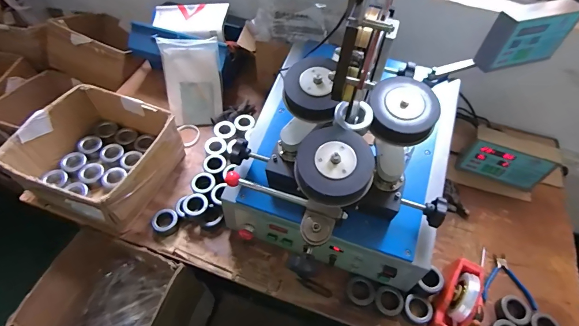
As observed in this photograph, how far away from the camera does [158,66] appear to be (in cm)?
122.3

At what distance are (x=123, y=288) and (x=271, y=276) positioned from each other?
0.523m

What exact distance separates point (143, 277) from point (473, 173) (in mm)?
1096

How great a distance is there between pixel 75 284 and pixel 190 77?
0.701 m

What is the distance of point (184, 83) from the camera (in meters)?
1.093

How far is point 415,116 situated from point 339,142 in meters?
0.159

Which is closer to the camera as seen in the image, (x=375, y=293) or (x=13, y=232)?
(x=375, y=293)

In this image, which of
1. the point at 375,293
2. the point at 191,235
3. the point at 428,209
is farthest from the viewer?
the point at 191,235

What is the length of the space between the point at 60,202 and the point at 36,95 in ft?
2.024

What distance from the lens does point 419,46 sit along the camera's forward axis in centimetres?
105.5

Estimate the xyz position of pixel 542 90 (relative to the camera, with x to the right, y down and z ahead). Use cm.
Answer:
(79.5, -22.8, 103.8)

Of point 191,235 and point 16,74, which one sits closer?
point 191,235

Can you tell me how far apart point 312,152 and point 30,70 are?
1.230m

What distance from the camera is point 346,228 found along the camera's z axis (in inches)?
29.18

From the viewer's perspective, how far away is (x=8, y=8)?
52.57 inches

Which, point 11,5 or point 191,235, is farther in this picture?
point 11,5

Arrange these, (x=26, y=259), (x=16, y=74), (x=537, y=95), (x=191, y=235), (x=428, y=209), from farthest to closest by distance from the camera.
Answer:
1. (x=26, y=259)
2. (x=16, y=74)
3. (x=537, y=95)
4. (x=191, y=235)
5. (x=428, y=209)

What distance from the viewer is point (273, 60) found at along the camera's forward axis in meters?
1.109

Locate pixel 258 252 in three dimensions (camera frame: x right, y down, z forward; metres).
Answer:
(-0.086, 0.244, 0.907)

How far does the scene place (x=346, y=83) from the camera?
0.569 meters

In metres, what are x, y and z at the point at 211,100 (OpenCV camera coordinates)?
(-0.256, -0.206, 1.096)

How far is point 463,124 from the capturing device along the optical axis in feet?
3.881

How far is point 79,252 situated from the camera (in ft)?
2.953
